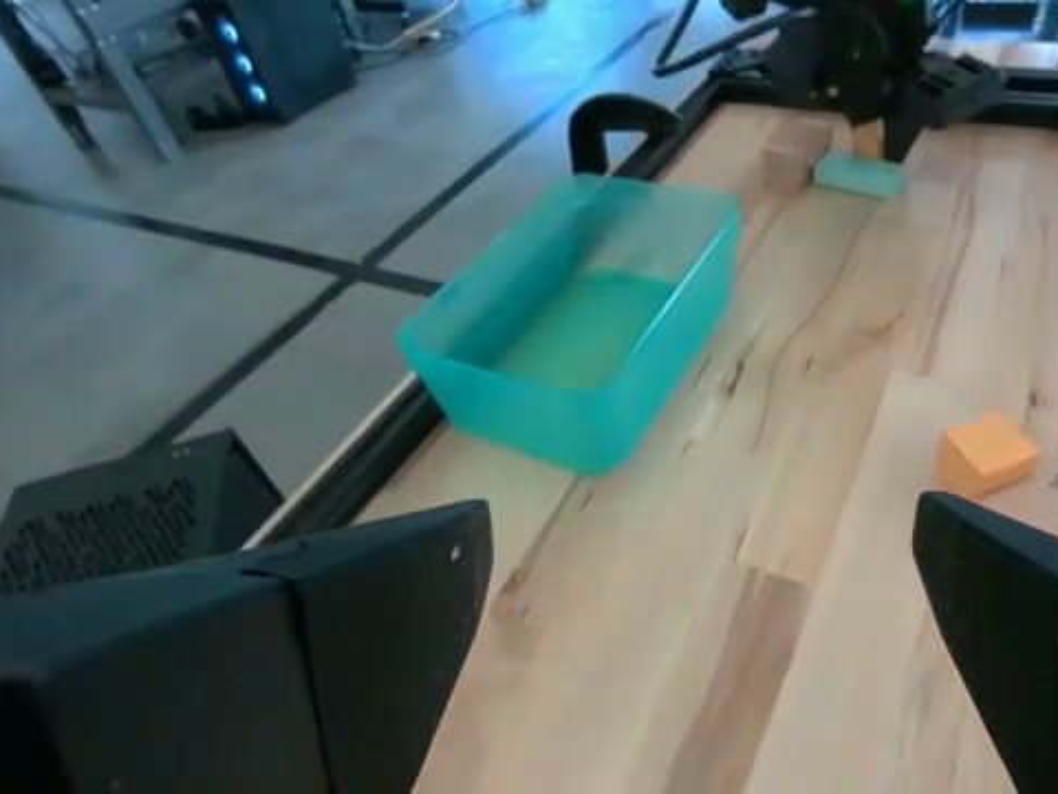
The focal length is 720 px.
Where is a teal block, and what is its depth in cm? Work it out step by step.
Pixel: (873, 177)
Endpoints: (817, 166), (901, 183)
Apparent size = √((901 − 817)² + (183 − 166)²) = 86 px
Physical size ≈ 6.4 cm
Distance = focal length × physical size ÷ apparent size = 720 × 6.4 ÷ 86 = 53.6 cm
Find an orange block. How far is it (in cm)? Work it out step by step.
Pixel: (986, 462)
Endpoints: (937, 474), (1025, 438)
Apparent size = √((1025 − 937)² + (474 − 438)²) = 95 px
Physical size ≈ 4.1 cm
Distance = focal length × physical size ÷ apparent size = 720 × 4.1 ÷ 95 = 31.1 cm
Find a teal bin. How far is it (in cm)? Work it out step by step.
Pixel: (554, 340)
Endpoints: (470, 431), (731, 195)
Apparent size = √((731 − 470)² + (431 − 195)²) = 352 px
Physical size ≈ 20.6 cm
Distance = focal length × physical size ÷ apparent size = 720 × 20.6 ÷ 352 = 42.1 cm
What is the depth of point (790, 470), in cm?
36.1
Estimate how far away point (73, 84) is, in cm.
281.2
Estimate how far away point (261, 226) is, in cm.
239.5
